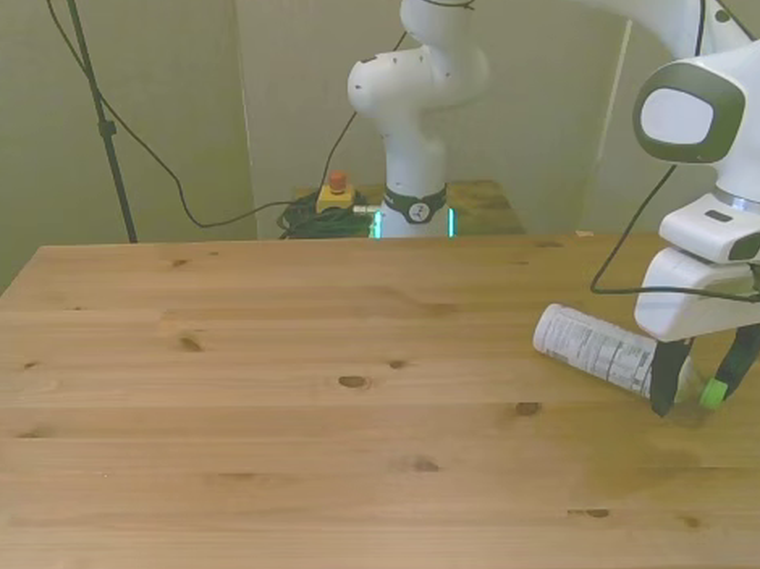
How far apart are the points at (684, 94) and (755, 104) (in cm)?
5.4
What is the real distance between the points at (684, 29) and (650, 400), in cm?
38.2
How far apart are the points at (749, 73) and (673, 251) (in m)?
0.152
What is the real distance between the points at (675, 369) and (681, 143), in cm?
20.4
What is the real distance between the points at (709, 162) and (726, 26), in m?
0.185
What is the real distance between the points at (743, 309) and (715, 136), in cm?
15.9
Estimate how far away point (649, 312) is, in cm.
54.9
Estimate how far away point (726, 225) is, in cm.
51.4
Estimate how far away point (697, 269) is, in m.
0.515
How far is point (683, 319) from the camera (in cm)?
54.0
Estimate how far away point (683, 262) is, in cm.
52.6
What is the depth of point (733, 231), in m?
0.506
